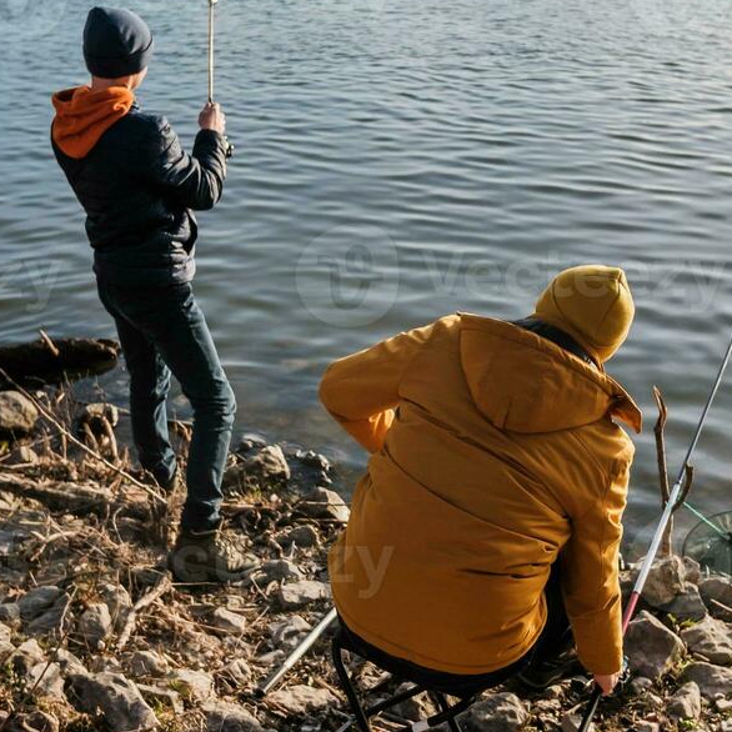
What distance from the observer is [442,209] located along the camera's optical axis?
1041 cm

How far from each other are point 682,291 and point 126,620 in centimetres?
554

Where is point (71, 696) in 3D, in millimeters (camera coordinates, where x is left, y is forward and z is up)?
(913, 3674, -1030)

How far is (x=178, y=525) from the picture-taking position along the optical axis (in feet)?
16.5

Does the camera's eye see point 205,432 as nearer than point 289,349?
Yes

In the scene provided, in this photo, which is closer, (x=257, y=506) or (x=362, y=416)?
(x=362, y=416)

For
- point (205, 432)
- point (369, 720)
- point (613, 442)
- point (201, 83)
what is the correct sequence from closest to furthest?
point (613, 442)
point (369, 720)
point (205, 432)
point (201, 83)

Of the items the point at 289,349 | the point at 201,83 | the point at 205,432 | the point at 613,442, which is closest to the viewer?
the point at 613,442

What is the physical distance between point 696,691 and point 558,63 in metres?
13.5

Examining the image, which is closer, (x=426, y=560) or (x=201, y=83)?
(x=426, y=560)

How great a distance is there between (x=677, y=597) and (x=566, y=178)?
718cm

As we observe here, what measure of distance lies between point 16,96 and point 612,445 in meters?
13.7

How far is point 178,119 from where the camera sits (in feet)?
44.2

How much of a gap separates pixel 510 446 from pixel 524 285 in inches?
234

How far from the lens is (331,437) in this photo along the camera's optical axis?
6.80m

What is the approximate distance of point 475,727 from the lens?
3.64 meters

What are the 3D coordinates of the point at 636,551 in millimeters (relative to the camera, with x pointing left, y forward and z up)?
(-1362, 5646, -934)

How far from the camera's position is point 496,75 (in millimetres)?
15370

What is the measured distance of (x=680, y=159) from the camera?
38.1 feet

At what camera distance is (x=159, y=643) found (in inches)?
165

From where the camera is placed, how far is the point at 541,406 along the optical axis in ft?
8.87

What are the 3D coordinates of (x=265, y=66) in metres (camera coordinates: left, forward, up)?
(1.45, 16.34, 4.33)

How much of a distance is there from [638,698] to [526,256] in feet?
18.6
